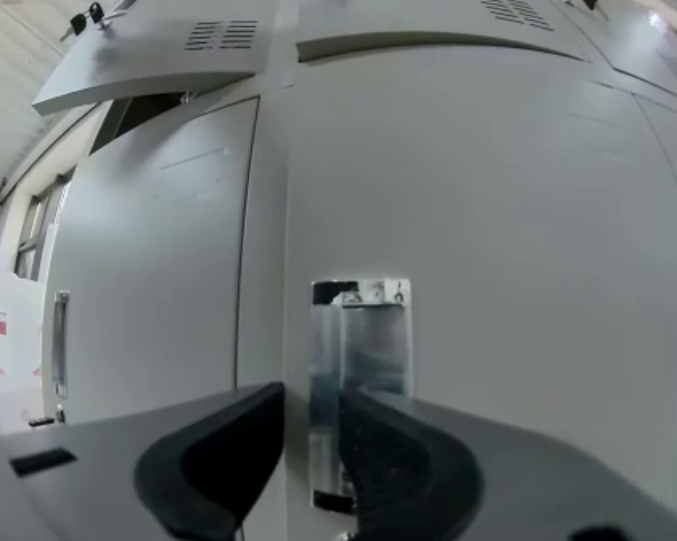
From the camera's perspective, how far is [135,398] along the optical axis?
12.4 centimetres

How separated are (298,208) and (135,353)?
0.148 m

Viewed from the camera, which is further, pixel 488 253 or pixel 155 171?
pixel 155 171

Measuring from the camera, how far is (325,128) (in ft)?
0.464

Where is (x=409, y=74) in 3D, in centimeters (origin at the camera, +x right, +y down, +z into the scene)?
(5.2, -13.7, 14.2)

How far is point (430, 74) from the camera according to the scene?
14.0cm

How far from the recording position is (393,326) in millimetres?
113

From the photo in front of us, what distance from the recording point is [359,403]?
88 mm

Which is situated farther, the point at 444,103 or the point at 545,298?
the point at 444,103

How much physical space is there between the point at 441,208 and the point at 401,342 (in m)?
0.072

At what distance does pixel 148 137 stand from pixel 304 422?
0.888 ft

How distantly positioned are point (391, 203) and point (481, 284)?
0.062m

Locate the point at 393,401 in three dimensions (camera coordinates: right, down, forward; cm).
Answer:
(2.1, 5.0, 8.6)

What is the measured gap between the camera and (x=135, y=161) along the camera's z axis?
17.3 cm

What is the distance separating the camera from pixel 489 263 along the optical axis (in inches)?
4.55

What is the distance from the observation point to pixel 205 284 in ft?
0.430

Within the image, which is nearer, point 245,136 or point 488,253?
point 488,253

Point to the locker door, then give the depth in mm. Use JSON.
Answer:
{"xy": [539, 263], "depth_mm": 112}
